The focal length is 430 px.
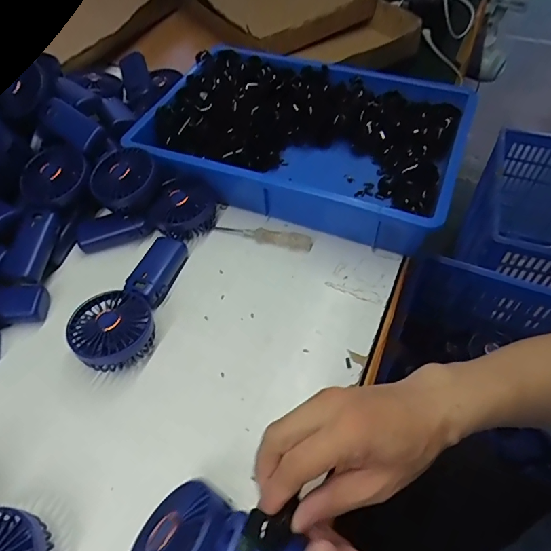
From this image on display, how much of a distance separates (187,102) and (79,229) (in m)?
0.23

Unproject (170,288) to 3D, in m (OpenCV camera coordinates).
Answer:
(-0.128, 0.015, 0.519)

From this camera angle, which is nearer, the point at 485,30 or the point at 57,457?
the point at 57,457

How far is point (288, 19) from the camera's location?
39.85 inches

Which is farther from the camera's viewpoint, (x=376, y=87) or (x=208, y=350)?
(x=376, y=87)

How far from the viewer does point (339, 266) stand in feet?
1.75

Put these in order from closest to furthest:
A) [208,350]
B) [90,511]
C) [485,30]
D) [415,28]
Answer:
1. [90,511]
2. [208,350]
3. [415,28]
4. [485,30]

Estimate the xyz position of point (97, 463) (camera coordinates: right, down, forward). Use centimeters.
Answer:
(-17.1, 18.0, 40.9)

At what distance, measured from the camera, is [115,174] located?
53.9cm

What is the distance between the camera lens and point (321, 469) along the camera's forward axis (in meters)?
0.26

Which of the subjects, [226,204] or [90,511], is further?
[226,204]

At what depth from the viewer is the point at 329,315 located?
50.1 cm

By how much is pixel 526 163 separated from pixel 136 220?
1.37 meters

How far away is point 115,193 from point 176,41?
21.80 inches

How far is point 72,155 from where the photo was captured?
562 millimetres

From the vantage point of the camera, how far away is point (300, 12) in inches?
38.00

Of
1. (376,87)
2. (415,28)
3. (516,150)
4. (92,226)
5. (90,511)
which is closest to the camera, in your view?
(90,511)

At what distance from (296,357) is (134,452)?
18.8 cm

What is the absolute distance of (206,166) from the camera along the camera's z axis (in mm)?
547

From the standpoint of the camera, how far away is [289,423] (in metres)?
0.29

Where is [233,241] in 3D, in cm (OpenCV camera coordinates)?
(-5.6, -4.5, 56.8)

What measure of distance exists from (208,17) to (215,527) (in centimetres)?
90.1

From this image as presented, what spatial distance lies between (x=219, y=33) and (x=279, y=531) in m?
0.86
